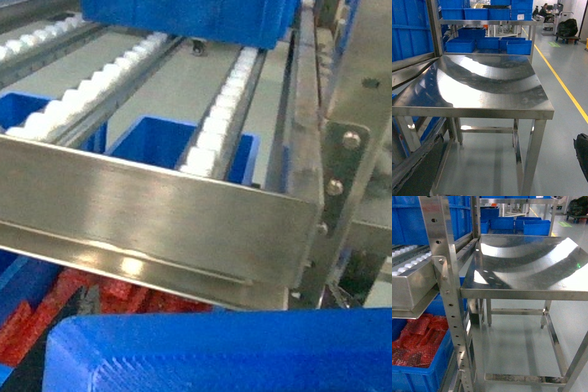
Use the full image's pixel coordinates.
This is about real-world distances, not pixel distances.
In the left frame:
The direct distance between the spot at pixel 86,126 and the spot at pixel 362,23 works out to 0.260 m.
Between the spot at pixel 1,297 and the spot at pixel 61,286, the one that lies farther from the camera is the spot at pixel 61,286.
The spot at pixel 72,126 has a depth from the camera of 0.447 m.
